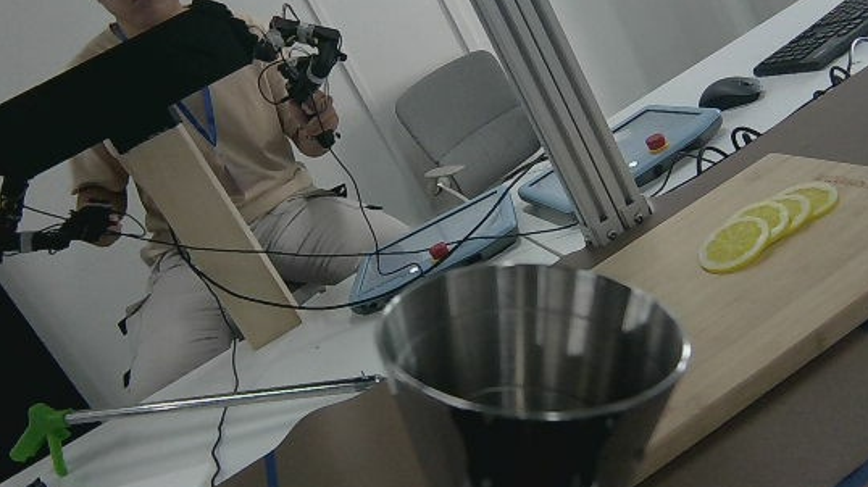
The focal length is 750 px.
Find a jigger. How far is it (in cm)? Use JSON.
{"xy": [515, 453], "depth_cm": 17.9}
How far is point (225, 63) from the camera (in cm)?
121.2
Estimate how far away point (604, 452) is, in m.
0.182
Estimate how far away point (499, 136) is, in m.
2.584
